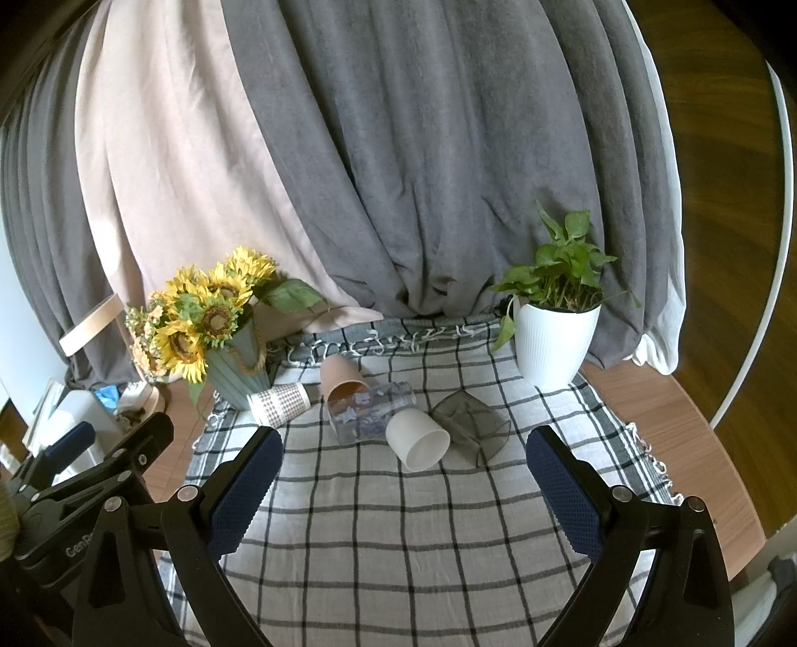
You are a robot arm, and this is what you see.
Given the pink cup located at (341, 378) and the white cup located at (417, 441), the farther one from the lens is the pink cup.
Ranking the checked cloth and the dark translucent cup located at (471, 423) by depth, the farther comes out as the dark translucent cup.
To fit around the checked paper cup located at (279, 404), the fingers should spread 6.3 cm.
